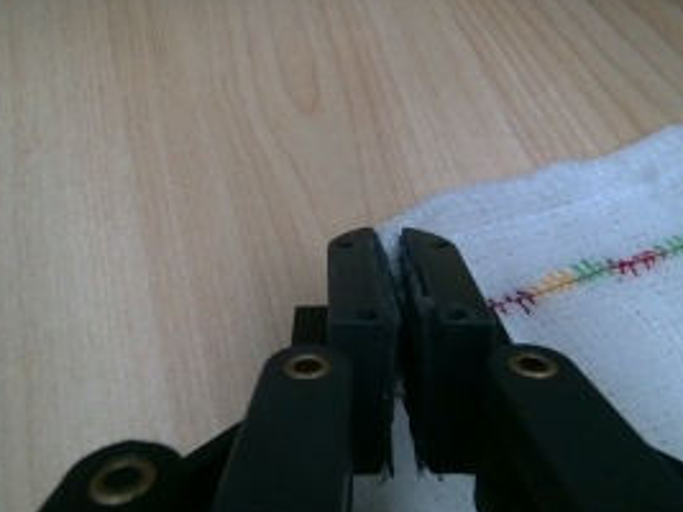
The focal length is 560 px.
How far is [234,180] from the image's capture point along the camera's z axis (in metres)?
0.125

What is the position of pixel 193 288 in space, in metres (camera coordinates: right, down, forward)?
(-0.030, 0.006, 0.114)

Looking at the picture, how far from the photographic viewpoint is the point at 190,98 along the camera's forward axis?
134 millimetres

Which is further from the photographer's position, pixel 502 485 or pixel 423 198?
pixel 423 198

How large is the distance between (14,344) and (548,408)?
97mm

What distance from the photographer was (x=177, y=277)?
0.378ft

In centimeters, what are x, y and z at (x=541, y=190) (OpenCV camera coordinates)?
(4.3, -1.4, 11.9)

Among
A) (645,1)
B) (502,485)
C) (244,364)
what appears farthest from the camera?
(645,1)

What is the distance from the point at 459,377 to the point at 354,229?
0.163 feet

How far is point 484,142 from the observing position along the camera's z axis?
0.135 meters

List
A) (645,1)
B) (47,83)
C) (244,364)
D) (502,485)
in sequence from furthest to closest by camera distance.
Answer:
(645,1) → (47,83) → (244,364) → (502,485)

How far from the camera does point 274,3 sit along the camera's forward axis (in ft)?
0.489

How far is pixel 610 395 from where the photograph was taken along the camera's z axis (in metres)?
0.093

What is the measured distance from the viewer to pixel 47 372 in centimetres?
10.5

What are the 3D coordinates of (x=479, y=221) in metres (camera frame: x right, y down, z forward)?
(0.027, -0.007, 0.109)

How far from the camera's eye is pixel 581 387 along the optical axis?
0.210 ft

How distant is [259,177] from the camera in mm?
126

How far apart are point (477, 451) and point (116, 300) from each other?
75mm

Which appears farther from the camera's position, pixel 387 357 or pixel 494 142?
pixel 494 142

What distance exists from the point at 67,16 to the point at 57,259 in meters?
0.070

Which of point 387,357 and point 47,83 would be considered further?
point 47,83
